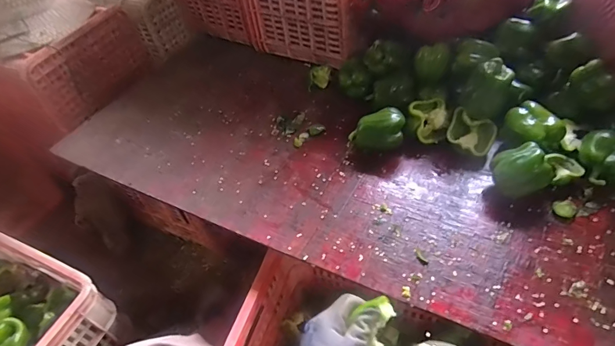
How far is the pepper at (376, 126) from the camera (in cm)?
71.6
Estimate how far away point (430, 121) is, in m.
0.697
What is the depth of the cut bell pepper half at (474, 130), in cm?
68.8
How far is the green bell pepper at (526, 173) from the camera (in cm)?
61.6
